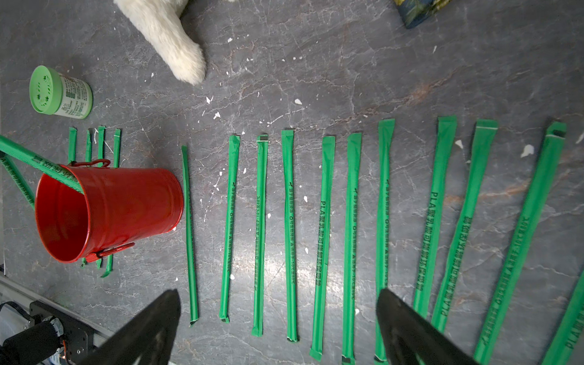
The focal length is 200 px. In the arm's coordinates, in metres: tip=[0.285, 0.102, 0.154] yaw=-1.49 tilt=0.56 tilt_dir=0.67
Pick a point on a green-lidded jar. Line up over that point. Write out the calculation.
Green-lidded jar: at (61, 95)
Where the gripper would land: (323, 231)
Gap right in the picture: about -0.395 m
Gap up in the picture: about 0.171 m
Picture right, in the arm's axes = (cos(yaw), sin(yaw)) = (cos(-1.49), sin(-1.49)) = (0.081, -0.997)
Picture up, in the arm's axes = (-sin(yaw), cos(yaw)) = (0.997, 0.081)
Move = gap right * picture right + gap up * picture up = -0.395 * (0.081, -0.997) + 0.171 * (0.997, 0.081) = (0.138, 0.408) m
Goal = tip + move = (0.285, 0.102) + (0.138, 0.408) = (0.423, 0.510) m
Distance to move = sqrt(0.138^2 + 0.408^2) = 0.431 m
Already lined up (within 0.02 m)? 0.431 >= 0.02, so no
